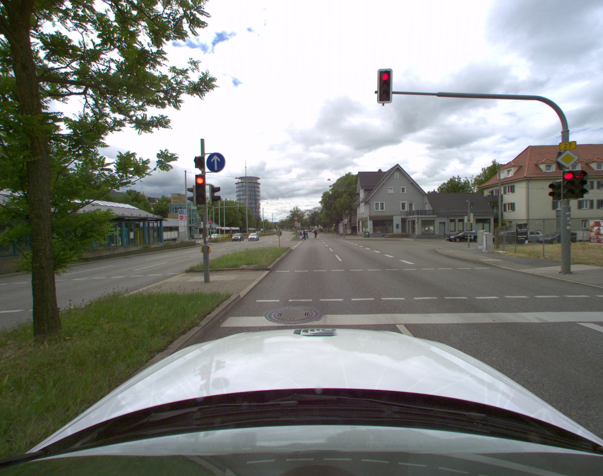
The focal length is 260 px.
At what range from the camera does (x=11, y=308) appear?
6.16 m

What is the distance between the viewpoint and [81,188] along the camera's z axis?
3511 millimetres

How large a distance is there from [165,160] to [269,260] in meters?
7.82

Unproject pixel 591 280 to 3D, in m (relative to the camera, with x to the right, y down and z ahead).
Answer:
(8.02, 1.16, 6.95)

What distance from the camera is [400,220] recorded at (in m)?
42.9

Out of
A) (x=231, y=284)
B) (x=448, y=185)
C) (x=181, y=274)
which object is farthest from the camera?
(x=448, y=185)

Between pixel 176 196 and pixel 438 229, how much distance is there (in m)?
60.4

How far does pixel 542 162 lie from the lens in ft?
125

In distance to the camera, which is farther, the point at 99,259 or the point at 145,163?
the point at 99,259

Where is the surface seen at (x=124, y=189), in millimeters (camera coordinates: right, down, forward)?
(-2463, -666, 3734)

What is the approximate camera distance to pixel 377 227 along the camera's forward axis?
1718 inches

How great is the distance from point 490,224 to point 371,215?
17.6 metres

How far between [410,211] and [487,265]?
32524 millimetres

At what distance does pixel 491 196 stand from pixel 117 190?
52977mm

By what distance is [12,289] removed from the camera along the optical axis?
8.82 meters

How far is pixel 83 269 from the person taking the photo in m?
14.3

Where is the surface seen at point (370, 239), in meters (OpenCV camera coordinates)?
(9.96, 0.23, 37.01)

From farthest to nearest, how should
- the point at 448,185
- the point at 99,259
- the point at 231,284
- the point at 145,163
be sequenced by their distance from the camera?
the point at 448,185
the point at 99,259
the point at 231,284
the point at 145,163

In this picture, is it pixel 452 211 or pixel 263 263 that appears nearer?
pixel 263 263

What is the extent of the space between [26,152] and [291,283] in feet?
19.3

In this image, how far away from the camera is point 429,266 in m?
10.4

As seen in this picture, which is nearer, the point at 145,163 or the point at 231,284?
the point at 145,163

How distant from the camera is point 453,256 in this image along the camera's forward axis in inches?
535
